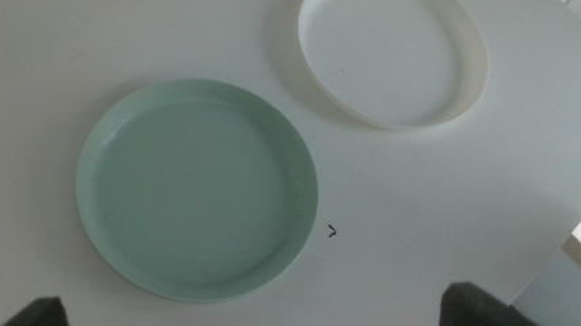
Q: Of the spot at pixel (210,16) and the spot at pixel (403,309), which lies nearer to the camera?
A: The spot at pixel (403,309).
Q: Estimate the distance that separates the spot at pixel (66,148) and the spot at pixel (130,80).
A: Around 90 mm.
Q: The spot at pixel (130,80) is how far from the camera?
A: Around 535 mm.
Q: the depth at the spot at pixel (186,90)?
A: Around 530 mm.
Q: What's the distance to the spot at pixel (54,36) from the camera position?
A: Around 539 mm.
